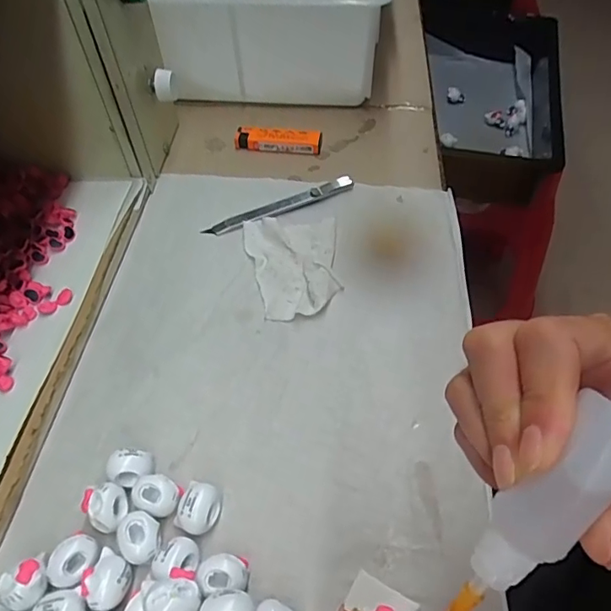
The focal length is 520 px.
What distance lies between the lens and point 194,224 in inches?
17.03

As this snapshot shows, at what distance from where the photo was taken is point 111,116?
39.6 cm

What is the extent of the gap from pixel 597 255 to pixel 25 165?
124.4 centimetres

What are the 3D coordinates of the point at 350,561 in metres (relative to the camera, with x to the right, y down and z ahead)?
(0.024, 0.135, 0.274)

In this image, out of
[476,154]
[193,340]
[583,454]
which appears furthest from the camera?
[476,154]

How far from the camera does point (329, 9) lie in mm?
430

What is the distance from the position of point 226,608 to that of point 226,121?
0.425 meters

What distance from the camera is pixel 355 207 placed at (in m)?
0.431

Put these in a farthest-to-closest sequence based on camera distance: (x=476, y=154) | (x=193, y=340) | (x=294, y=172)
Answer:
(x=476, y=154)
(x=294, y=172)
(x=193, y=340)

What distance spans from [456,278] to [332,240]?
9.9 centimetres

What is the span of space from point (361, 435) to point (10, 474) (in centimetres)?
20.0

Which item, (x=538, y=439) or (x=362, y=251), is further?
(x=362, y=251)

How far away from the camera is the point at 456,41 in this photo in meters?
1.013

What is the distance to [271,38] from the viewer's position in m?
0.470

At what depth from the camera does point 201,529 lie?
277 mm

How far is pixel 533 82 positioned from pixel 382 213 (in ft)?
2.342

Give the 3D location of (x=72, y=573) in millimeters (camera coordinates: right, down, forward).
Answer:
(-117, 135, 262)

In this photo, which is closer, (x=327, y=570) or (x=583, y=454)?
(x=583, y=454)

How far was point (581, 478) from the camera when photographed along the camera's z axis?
0.464 ft

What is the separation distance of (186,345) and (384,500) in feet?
0.546

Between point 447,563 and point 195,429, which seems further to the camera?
point 195,429

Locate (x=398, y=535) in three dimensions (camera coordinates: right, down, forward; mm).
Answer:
(50, 123, 278)

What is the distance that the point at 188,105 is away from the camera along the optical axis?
20.85 inches
